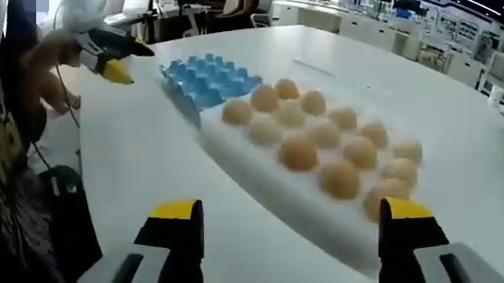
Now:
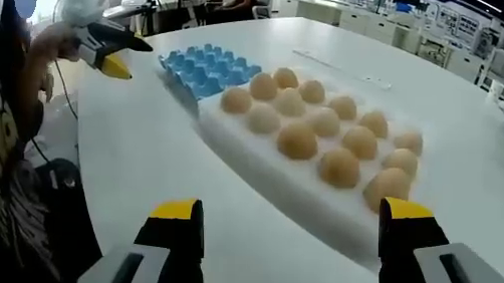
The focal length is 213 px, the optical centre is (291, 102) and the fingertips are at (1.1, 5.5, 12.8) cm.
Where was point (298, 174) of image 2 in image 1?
[299, 185]
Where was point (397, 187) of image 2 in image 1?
[396, 194]
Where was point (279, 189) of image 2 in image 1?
[280, 199]
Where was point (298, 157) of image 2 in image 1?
[299, 168]
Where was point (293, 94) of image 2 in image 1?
[294, 106]
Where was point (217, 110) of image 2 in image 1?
[218, 122]
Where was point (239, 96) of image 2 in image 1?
[240, 107]
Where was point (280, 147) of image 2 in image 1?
[281, 158]
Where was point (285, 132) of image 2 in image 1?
[286, 144]
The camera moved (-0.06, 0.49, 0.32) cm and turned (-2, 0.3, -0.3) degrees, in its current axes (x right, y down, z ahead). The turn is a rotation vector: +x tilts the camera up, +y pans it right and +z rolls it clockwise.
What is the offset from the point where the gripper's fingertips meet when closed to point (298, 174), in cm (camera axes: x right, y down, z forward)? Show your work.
Match in image 1: (299, 185)
Lens distortion: small
With the camera's turn undone = (299, 185) rotated by (2, -0.3, 0.3) degrees = (297, 177)
Shift in y = 177 - 174 = 3 px, too small to triangulate
Estimated depth ≈ 19.1 cm
Right of the camera ≈ 0.7 cm
Down from the camera ≈ 6.7 cm
From the fingertips = (right, down, depth) - fingertips = (0.7, 6.7, 19.1) - (1.1, 5.5, 12.8) = (-0.4, 1.2, 6.3) cm
Between the fingers? no
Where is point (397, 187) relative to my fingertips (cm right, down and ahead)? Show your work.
Match in image 1: (396, 194)
Lens distortion: too large to triangulate
Estimated depth ≈ 15.5 cm
Right of the camera ≈ 9.1 cm
Down from the camera ≈ 7.3 cm
From the fingertips = (right, down, depth) - fingertips = (9.1, 7.3, 15.5) - (1.1, 5.5, 12.8) = (8.0, 1.8, 2.7) cm
Between the fingers? no
